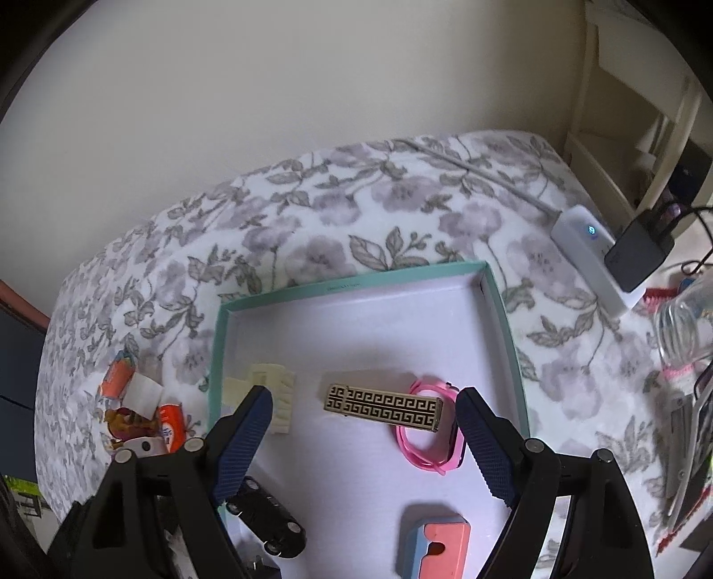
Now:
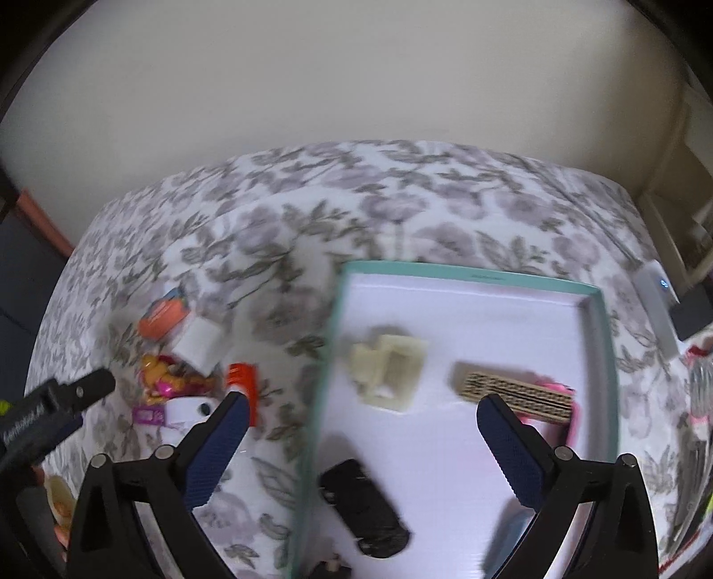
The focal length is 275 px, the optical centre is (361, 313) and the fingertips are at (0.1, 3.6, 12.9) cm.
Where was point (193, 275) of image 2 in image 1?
[132, 337]
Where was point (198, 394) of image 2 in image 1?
[148, 435]
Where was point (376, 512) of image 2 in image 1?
[269, 518]
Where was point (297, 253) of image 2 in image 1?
[198, 301]
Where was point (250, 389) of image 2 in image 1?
[175, 425]
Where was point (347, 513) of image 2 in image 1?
[247, 521]
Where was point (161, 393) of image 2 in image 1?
[122, 439]
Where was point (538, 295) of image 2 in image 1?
[413, 288]
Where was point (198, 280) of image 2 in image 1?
[136, 340]
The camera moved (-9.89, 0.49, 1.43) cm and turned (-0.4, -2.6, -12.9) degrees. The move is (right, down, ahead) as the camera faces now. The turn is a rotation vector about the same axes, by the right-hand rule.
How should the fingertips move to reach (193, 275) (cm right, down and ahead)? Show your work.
Match in image 1: (132, 337)
Lens distortion: too large to triangulate
Depth by eye ≈ 27.3 cm
Right of the camera ≈ -19.5 cm
Down from the camera ≈ -4.4 cm
Offset = (right, down, depth) - fingertips = (-19.5, -4.4, 27.3) - (0.1, 3.6, 12.9) = (-19.6, -8.0, 14.4) cm
Between the fingers? no
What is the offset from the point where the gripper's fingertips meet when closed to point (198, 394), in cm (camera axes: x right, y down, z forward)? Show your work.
Match in image 1: (148, 435)
Lens distortion: too large to triangulate
Depth by eye ≈ 20.5 cm
Right of the camera ≈ -14.5 cm
Down from the camera ≈ 7.2 cm
Offset = (right, down, depth) - fingertips = (-14.5, 7.2, 20.5) - (0.1, 3.6, 12.9) = (-14.6, 3.6, 7.6) cm
Between the fingers? no
